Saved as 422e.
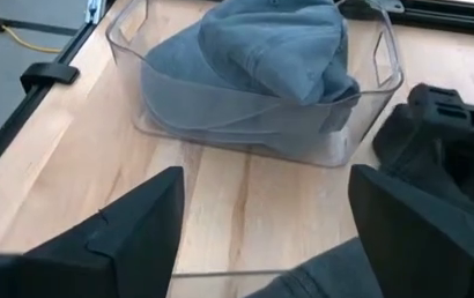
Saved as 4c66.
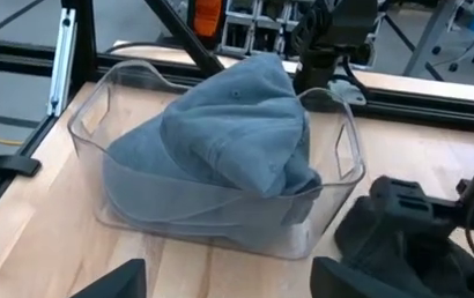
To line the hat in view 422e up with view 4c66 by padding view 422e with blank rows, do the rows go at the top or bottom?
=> top
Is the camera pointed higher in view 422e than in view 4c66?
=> no
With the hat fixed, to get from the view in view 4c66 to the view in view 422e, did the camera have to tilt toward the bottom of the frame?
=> yes
